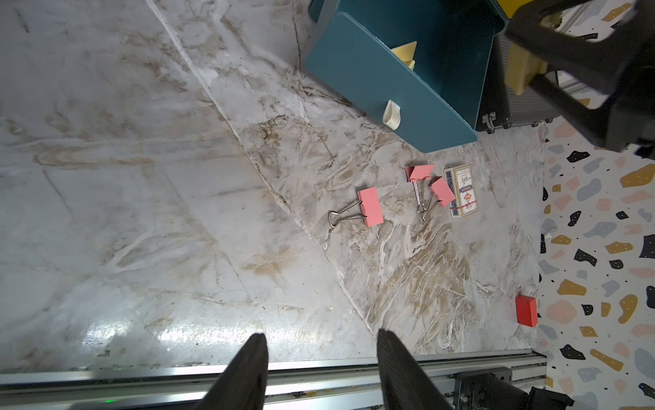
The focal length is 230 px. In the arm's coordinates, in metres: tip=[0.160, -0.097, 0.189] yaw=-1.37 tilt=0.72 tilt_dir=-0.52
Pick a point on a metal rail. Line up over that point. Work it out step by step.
Metal rail: at (141, 372)
Going straight down, the gripper lands at: (241, 271)
Offset right in the picture ~ -0.086 m
Offset up in the picture ~ -0.078 m
Picture right, in the arm's axes = (cos(yaw), sin(yaw)) = (cos(-1.37), sin(-1.37)) = (0.199, -0.980)
Picture up, in the arm's axes = (-sin(yaw), cos(yaw)) = (0.980, 0.199)
Move = offset right * picture right + offset up * picture up = -0.086 * (0.199, -0.980) + (-0.078) * (0.980, 0.199) = (-0.094, 0.069) m
Target = tip + move = (0.160, -0.097) + (-0.094, 0.069) = (0.066, -0.028) m
Length of the move = sqrt((-0.094)**2 + 0.069**2) = 0.117 m
Lined up before the move (within 0.02 m)? 0.117 >= 0.02, so no
